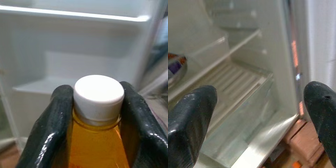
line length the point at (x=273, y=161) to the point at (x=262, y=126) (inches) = 10.2
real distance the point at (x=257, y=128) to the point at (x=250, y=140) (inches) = 2.2
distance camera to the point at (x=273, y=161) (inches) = 29.1
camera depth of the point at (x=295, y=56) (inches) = 16.5
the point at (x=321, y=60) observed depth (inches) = 13.3
